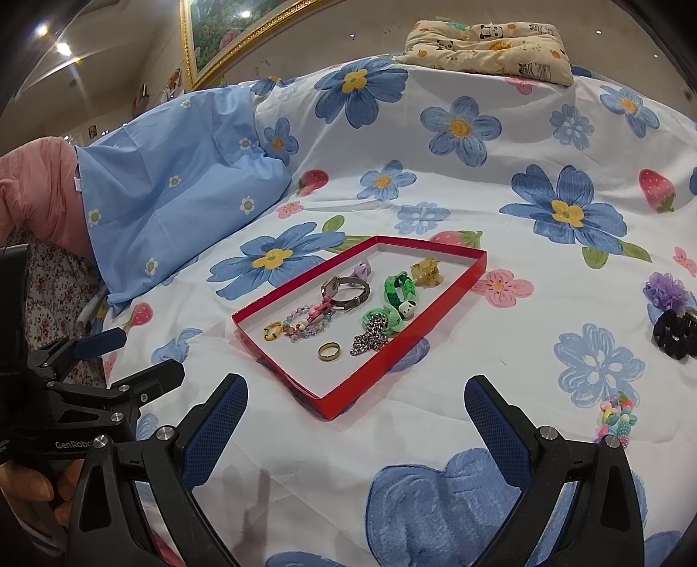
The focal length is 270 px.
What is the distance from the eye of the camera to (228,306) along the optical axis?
38.0 centimetres

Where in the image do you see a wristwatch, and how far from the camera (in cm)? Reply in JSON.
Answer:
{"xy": [346, 289], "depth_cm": 37.9}

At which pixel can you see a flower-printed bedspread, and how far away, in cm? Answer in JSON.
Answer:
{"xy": [436, 183], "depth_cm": 54.3}

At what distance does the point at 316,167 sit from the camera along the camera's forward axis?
2.339ft

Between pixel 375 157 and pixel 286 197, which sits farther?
pixel 286 197

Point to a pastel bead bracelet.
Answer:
[305,325]

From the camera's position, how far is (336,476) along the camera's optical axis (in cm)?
14.0

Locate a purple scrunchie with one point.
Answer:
[667,290]

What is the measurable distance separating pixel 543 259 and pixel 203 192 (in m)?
0.812

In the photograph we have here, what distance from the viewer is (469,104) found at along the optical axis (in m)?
0.438

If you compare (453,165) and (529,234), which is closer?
(529,234)

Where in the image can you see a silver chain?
(370,335)

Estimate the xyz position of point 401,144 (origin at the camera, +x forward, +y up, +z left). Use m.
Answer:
(0.556, 0.368, -0.114)

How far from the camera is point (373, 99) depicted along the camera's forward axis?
521 mm

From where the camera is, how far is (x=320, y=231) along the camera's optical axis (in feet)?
1.850

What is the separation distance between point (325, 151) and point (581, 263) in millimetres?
672

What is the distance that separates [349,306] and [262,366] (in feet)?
0.430

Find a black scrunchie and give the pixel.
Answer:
[675, 334]

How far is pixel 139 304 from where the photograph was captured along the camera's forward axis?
1.446 feet

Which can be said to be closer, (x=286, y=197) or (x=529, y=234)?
(x=529, y=234)

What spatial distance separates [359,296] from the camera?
338 millimetres

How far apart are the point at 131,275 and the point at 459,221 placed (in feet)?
2.548

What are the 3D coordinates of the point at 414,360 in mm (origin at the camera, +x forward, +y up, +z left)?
(233, -54, -54)
